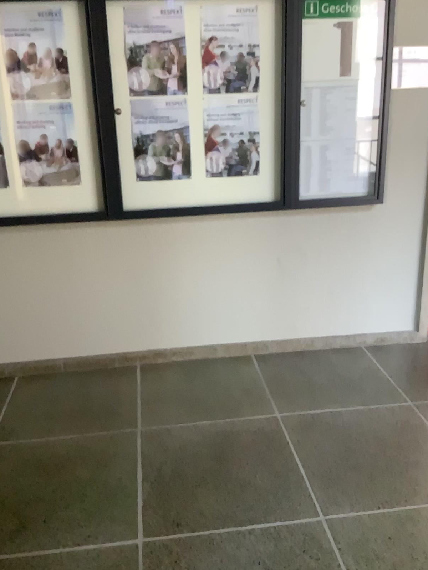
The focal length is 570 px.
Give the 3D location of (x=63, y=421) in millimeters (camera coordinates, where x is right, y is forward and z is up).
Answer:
(-725, 2803, -659)

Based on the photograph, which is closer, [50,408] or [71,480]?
[71,480]

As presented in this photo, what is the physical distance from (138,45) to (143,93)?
23cm

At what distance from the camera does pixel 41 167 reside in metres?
2.96

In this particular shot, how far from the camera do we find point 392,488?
2317 mm

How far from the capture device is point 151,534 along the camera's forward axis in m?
2.12

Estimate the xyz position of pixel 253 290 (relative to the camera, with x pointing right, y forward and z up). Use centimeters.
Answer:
(23, 336, -3)

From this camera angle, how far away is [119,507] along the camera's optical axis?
7.38 feet

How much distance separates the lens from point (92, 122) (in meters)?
2.88

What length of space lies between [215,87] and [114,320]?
55.3 inches

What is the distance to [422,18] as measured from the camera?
2.93 m

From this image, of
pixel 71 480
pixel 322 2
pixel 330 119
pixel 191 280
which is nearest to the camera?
pixel 71 480

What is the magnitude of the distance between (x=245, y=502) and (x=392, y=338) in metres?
1.68

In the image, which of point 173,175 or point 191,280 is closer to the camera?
point 173,175

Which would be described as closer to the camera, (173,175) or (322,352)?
(173,175)

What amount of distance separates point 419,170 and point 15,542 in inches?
105

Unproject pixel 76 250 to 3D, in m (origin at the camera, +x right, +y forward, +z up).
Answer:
(-0.75, 3.14, 0.19)

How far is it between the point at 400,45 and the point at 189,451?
7.60ft

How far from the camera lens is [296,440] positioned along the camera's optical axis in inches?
103

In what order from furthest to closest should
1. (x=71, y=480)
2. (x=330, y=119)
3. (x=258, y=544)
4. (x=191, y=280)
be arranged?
(x=191, y=280), (x=330, y=119), (x=71, y=480), (x=258, y=544)

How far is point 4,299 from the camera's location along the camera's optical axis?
3.17 metres

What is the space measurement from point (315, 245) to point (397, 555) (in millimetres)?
1735

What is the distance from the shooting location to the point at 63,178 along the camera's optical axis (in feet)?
9.81
